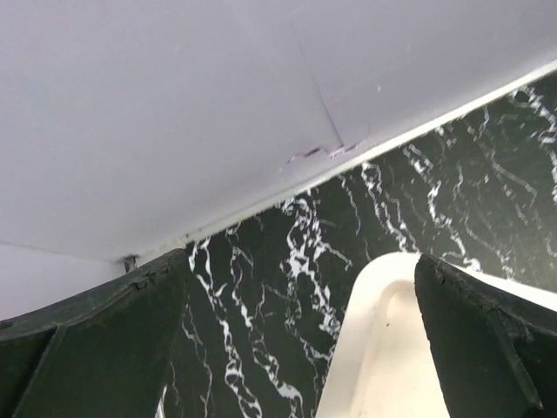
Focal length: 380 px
Okay, how far behind point column 354, row 344 does point column 279, row 151 sit? Answer in centimeters.
29.5 centimeters

Find the distance between the grey wall at column 163, row 114 and the camera. Answer in centimeters.
36.8 centimeters

Estimate depth: the organizer at column 375, row 340. Answer in centimeters.
19.4 centimeters

Let me know the depth of point column 136, row 165. Answer in centimeters.
41.9 centimeters

